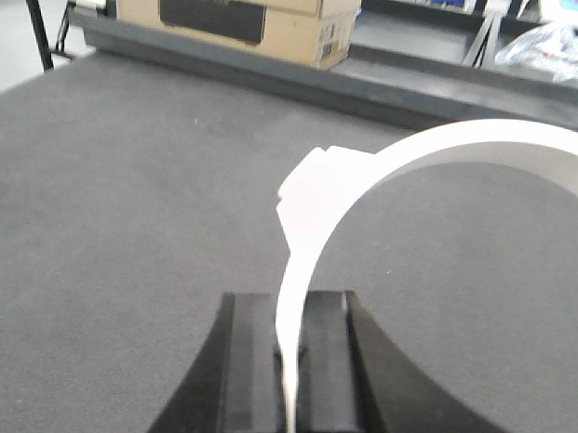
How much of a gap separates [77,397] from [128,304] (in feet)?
0.361

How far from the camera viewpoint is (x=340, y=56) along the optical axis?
1.019m

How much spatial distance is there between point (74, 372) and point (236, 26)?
704 mm

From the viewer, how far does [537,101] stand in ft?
3.059

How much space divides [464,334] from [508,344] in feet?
0.146

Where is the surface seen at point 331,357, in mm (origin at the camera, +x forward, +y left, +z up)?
(94, -8, -28)

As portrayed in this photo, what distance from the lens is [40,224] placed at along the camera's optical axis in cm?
60.5

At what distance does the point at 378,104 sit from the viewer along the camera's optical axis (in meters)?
0.857

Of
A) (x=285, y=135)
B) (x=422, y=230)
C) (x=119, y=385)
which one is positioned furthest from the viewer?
(x=285, y=135)

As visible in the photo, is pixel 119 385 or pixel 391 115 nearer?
pixel 119 385

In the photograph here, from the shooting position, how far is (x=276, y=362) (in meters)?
0.092

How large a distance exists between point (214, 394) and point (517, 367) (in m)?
0.485

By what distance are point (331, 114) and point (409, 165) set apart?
79.2 centimetres

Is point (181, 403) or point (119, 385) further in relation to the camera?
point (119, 385)

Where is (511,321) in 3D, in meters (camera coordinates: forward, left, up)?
(0.524, -0.248, -0.118)

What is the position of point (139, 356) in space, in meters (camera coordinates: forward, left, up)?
(0.466, 0.149, -0.139)

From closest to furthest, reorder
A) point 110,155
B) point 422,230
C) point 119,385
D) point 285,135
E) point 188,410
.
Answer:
point 188,410 → point 119,385 → point 422,230 → point 110,155 → point 285,135

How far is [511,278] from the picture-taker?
0.576 metres

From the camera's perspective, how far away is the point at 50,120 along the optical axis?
815 millimetres

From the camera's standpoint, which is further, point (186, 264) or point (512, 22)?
point (512, 22)

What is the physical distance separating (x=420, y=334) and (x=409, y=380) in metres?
0.453

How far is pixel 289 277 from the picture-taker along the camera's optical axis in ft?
0.358

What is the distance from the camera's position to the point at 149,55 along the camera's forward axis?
3.318ft
